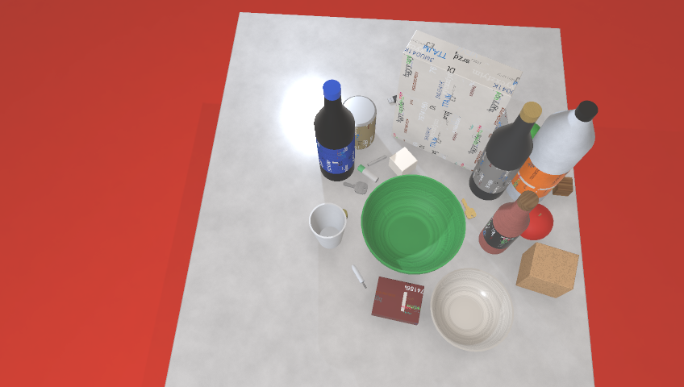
I want the one farther from the camera, the bowl at pixel [413, 224] or point [124, 253].
Point [124, 253].

Checking: how far is the block at pixel [402, 162] from the bowl at pixel [413, 224]? Round it.
Approx. 13 cm.

Guess how far point [261, 264] is from the lens. Round it.
Approx. 103 cm.

Given 260 cm, is the block at pixel [402, 162] nearer the camera than that?
Yes.

How far from the camera would you say the battery at pixel [368, 173] is? Round it.
Approx. 109 cm.

Depth to point [534, 199], please. Round it.
Approx. 83 cm.

